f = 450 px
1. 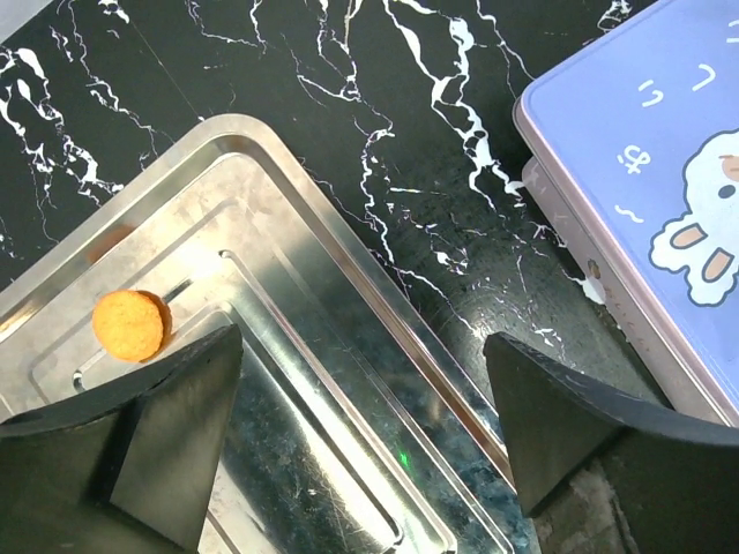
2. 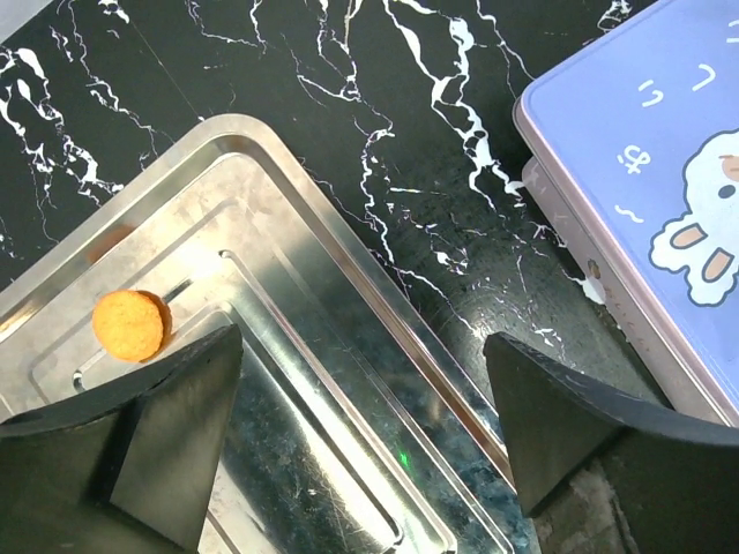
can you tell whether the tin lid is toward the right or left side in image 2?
Right

